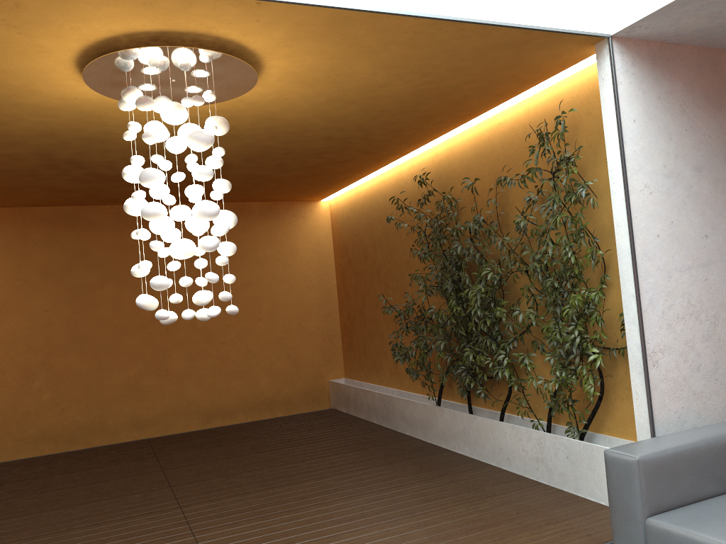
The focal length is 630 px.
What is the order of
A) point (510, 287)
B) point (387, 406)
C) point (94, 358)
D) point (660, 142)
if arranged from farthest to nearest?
1. point (94, 358)
2. point (387, 406)
3. point (510, 287)
4. point (660, 142)

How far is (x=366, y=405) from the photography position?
7783mm

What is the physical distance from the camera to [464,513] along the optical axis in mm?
4266

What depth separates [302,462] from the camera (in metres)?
6.01

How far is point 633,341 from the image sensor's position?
3870mm

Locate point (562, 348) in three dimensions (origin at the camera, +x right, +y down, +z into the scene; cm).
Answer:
(142, 54, 446)

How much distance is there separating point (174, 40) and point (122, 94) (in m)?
0.46

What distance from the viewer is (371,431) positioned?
712 centimetres

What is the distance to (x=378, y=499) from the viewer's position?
15.5 ft

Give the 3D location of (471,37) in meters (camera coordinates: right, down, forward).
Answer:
(0.64, -1.38, 3.70)

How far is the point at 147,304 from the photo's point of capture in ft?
11.5

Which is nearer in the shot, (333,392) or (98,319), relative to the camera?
(98,319)

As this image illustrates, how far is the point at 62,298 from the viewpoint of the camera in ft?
25.3

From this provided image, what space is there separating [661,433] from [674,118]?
199cm

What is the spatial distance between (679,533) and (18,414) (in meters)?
7.22

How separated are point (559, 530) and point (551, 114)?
9.63 feet

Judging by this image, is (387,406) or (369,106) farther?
(387,406)

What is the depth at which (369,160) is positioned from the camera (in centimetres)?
678

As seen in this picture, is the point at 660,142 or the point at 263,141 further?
the point at 263,141

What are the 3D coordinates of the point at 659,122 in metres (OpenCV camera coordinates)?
(1.88, -0.95, 3.99)

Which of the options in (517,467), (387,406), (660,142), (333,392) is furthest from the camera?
(333,392)

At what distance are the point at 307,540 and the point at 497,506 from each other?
132 cm

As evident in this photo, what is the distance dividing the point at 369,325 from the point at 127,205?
4861mm
